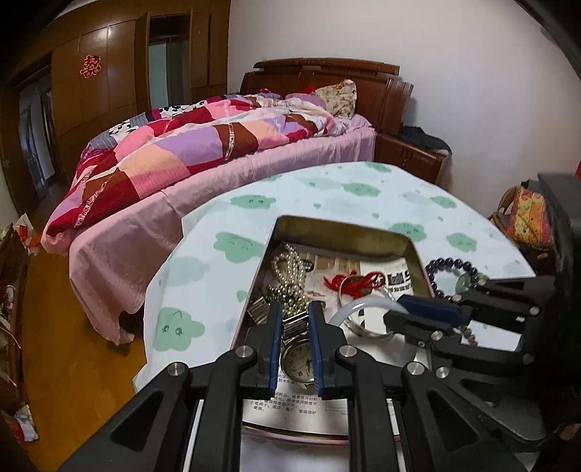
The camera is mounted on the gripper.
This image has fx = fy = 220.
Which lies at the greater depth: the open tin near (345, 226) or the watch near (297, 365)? I'd go with the open tin.
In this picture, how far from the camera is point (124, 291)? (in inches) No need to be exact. About 24 in.
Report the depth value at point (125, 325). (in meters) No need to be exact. Somewhere near 0.70 m.
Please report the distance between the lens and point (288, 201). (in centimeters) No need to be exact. 32 cm, roughly.
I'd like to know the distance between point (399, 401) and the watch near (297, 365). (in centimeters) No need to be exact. Roughly 8 cm in a straight line.
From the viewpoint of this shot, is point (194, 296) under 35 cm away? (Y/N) Y.
